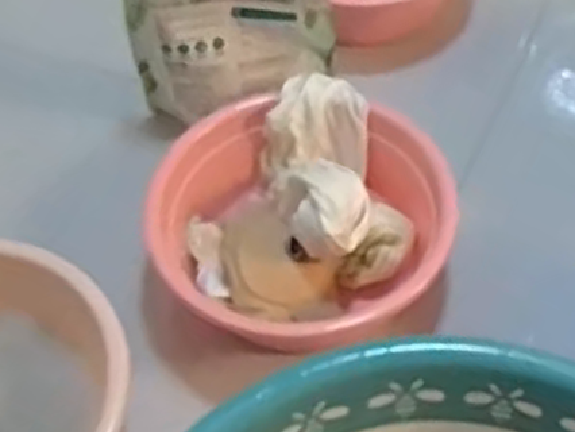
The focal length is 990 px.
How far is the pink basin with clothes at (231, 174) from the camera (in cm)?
101.3
